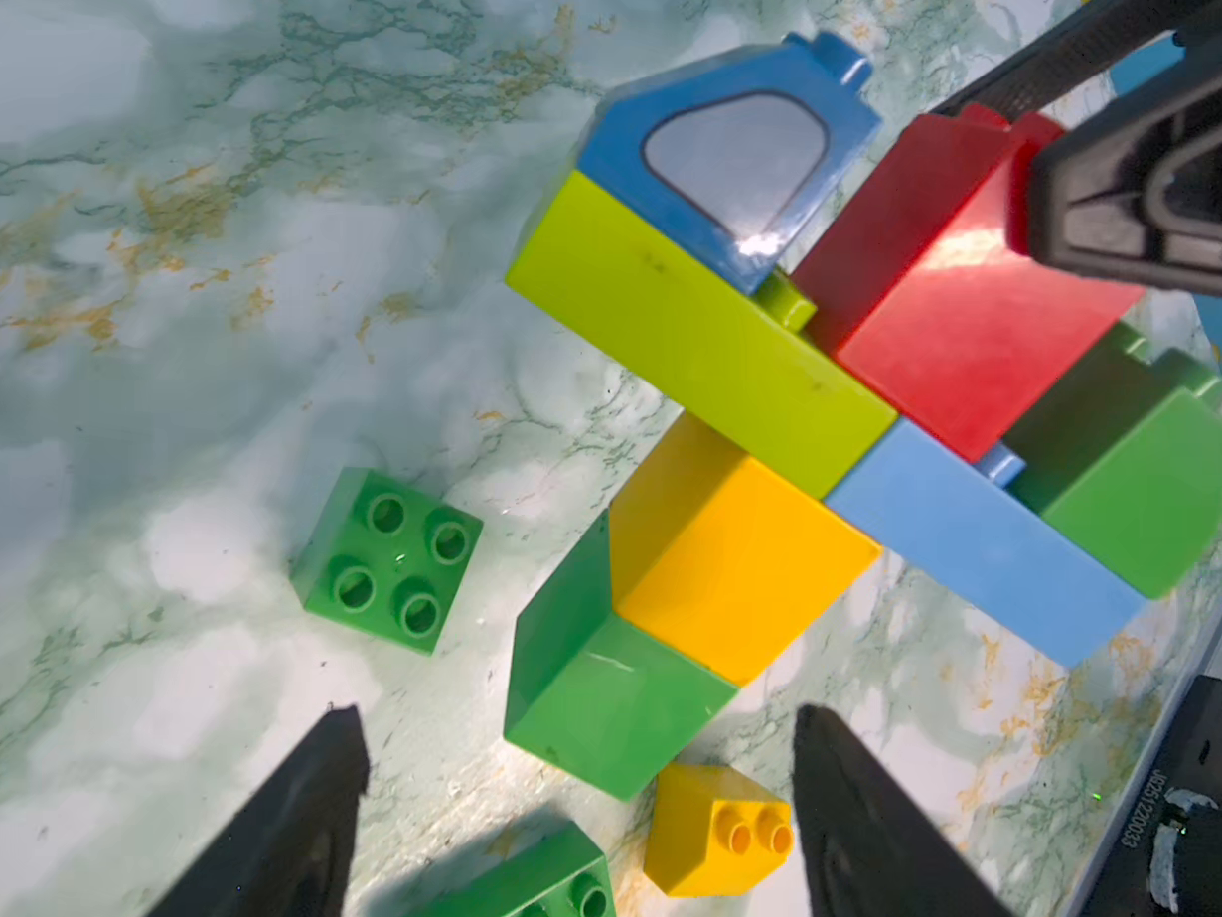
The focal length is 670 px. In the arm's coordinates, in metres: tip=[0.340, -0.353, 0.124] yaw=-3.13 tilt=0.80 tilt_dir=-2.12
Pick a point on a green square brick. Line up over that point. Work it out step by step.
Green square brick: at (386, 561)
Going straight down, the gripper lands at: (423, 651)
Error right in the picture: about -0.010 m
Error up in the picture: about 0.019 m
Picture right, in the arm's axes = (cos(yaw), sin(yaw)) = (cos(-3.13), sin(-3.13)) = (-1.000, -0.012)
Picture up, in the arm's axes = (-sin(yaw), cos(yaw)) = (0.012, -1.000)
Move = error right * picture right + error up * picture up = -0.010 * (-1.000, -0.012) + 0.019 * (0.012, -1.000) = (0.010, -0.019) m
Target = tip + move = (0.340, -0.353) + (0.010, -0.019) = (0.350, -0.372) m
Distance to move = sqrt(0.010^2 + (-0.019)^2) = 0.021 m
Already lined up (within 0.02 m)? 0.021 >= 0.02, so no
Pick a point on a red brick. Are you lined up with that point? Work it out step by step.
Red brick: at (953, 305)
Going straight down, the gripper lands at: (423, 651)
Error right in the picture: about 0.052 m
Error up in the picture: about 0.059 m
Picture right, in the arm's axes = (cos(yaw), sin(yaw)) = (cos(-3.13), sin(-3.13)) = (-1.000, -0.012)
Picture up, in the arm's axes = (-sin(yaw), cos(yaw)) = (0.012, -1.000)
Move = error right * picture right + error up * picture up = 0.052 * (-1.000, -0.012) + 0.059 * (0.012, -1.000) = (-0.051, -0.060) m
Target = tip + move = (0.340, -0.353) + (-0.051, -0.060) = (0.289, -0.413) m
Distance to move = sqrt((-0.051)^2 + (-0.060)^2) = 0.079 m
Lined up (within 0.02 m)? 0.079 >= 0.02, so no
